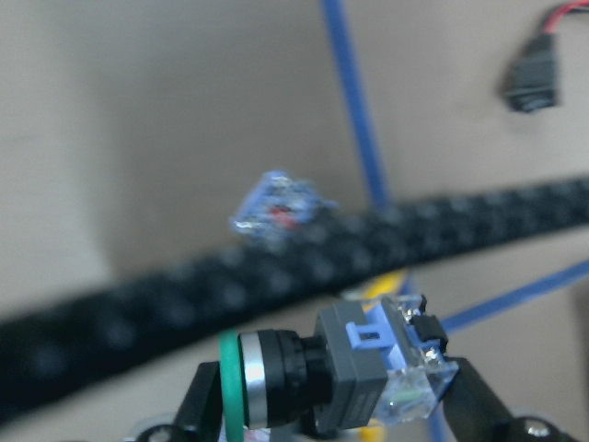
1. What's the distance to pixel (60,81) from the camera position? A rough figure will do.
It's roughly 23cm from the lens.
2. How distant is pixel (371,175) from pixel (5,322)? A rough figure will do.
I get 21cm.
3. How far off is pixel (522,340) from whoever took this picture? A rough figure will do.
I'd say 31cm.
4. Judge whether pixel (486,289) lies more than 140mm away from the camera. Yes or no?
yes
